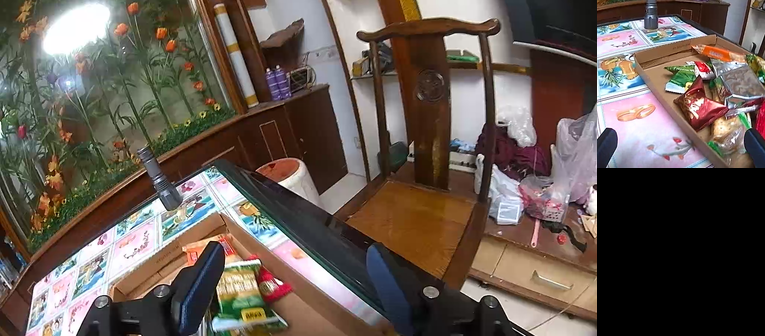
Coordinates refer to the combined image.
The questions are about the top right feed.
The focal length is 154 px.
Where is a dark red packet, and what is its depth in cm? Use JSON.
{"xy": [699, 108], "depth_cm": 16.8}
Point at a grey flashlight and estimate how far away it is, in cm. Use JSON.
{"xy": [651, 8], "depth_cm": 43.4}
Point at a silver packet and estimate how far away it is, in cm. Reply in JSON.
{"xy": [744, 83], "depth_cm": 18.4}
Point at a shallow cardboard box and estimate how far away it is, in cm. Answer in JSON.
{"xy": [656, 58], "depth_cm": 28.3}
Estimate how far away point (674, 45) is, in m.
0.293
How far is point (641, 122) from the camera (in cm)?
18.7
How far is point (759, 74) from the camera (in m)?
0.217
